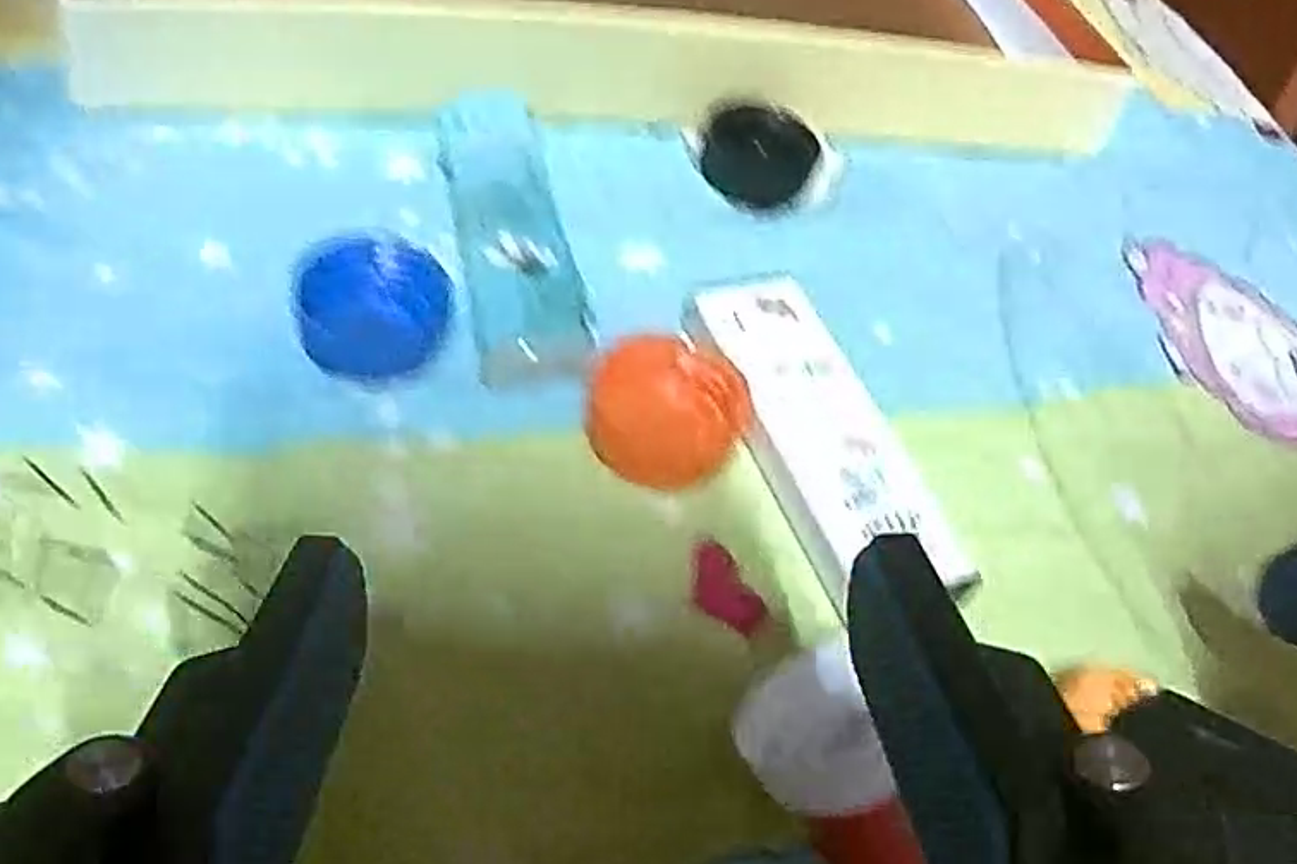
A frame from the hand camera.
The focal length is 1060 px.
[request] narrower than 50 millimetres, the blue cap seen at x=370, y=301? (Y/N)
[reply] Y
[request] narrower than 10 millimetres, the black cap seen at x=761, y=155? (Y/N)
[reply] N
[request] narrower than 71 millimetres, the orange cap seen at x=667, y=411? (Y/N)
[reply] Y
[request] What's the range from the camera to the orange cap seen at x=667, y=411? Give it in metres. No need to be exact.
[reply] 0.19 metres
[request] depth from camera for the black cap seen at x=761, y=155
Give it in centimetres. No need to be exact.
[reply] 25 centimetres
